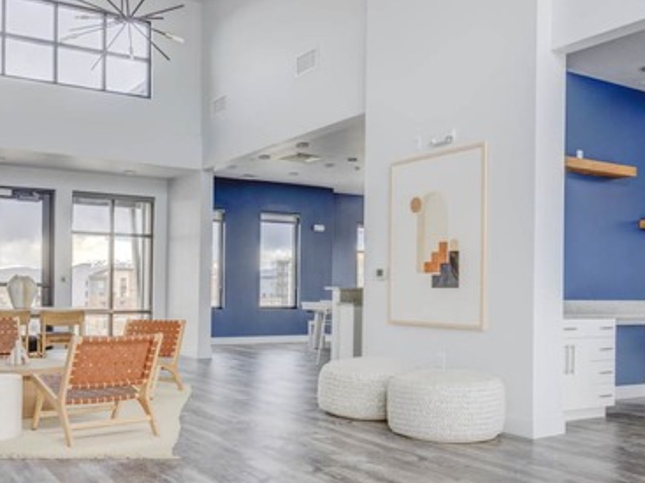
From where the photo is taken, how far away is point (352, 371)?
223 inches

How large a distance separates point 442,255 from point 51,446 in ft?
11.2

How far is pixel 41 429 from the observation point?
15.5 ft

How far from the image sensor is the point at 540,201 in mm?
5197

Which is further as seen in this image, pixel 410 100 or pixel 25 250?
pixel 25 250

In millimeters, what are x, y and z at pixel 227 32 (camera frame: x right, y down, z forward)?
(-1414, -3059, 10036)

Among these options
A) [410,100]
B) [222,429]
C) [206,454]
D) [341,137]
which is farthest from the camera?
[341,137]

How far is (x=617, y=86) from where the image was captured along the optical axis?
678 centimetres

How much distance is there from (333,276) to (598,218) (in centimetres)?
778

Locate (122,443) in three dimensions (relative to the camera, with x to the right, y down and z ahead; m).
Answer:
(-1.34, 1.36, 4.33)

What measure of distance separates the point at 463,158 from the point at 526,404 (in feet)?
6.65

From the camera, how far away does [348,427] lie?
5216 mm

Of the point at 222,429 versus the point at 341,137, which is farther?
the point at 341,137

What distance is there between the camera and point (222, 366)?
9.07 meters

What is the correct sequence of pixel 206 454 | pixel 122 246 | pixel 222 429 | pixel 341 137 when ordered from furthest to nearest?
pixel 122 246, pixel 341 137, pixel 222 429, pixel 206 454

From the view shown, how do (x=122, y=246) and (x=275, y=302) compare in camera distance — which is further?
(x=275, y=302)

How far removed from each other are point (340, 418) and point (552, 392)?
65.1 inches

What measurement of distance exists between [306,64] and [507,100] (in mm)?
3341

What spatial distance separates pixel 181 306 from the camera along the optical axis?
10652 mm

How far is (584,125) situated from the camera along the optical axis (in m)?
6.47

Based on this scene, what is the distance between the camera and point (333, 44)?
25.5 feet

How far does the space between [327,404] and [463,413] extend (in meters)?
1.32

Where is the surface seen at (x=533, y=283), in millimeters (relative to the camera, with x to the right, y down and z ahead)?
(1538, 320, 5133)
